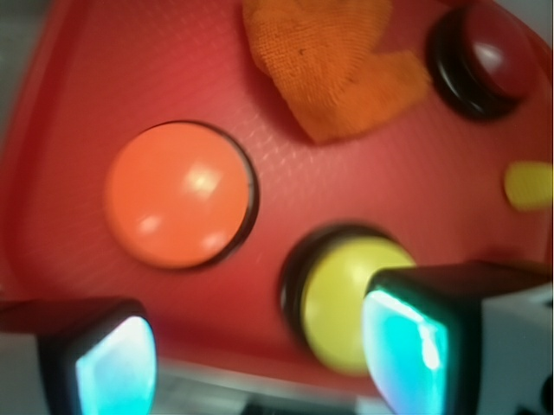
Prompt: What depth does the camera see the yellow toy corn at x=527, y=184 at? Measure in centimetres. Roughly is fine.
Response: 18 centimetres

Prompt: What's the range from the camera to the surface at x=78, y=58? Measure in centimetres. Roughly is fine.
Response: 16 centimetres

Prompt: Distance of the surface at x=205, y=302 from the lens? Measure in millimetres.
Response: 171 millimetres

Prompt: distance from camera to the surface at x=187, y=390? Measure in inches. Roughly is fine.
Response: 6 inches

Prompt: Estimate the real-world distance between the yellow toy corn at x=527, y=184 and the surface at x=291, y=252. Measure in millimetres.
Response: 173 millimetres

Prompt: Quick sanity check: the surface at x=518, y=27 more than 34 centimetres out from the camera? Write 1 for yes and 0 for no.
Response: 0

